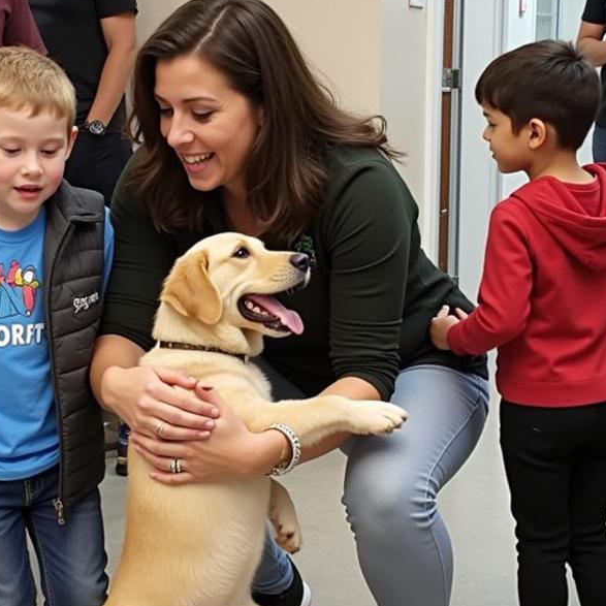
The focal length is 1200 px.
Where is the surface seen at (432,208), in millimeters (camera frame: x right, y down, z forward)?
(424, -314, 4000)

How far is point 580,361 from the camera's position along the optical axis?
1992 mm

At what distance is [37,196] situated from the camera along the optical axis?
5.73 feet

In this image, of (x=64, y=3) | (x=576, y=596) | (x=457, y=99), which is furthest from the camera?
(x=457, y=99)

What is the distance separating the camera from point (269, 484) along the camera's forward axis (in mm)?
1796

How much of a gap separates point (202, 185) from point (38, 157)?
0.82 feet

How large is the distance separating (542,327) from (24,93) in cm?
91

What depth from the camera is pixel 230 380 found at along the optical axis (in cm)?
173

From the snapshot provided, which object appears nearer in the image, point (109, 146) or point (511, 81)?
point (511, 81)

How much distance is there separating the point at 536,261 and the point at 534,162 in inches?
7.4

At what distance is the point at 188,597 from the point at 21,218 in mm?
615

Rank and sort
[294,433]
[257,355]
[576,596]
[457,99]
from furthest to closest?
[457,99], [576,596], [257,355], [294,433]

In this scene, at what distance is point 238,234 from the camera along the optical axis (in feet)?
5.83

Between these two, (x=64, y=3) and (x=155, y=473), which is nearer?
(x=155, y=473)

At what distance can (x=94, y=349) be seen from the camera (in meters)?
1.84

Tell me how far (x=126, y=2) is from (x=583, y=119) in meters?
1.87

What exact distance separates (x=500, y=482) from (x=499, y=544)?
417 millimetres

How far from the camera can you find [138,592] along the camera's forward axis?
166cm

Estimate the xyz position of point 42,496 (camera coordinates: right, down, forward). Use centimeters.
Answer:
(-40, 30, 184)

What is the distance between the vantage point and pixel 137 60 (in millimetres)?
1843

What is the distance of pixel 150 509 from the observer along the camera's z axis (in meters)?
1.68

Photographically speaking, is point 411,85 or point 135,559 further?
point 411,85

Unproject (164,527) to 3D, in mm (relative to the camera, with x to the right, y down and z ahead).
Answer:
(-192, 310, 1667)
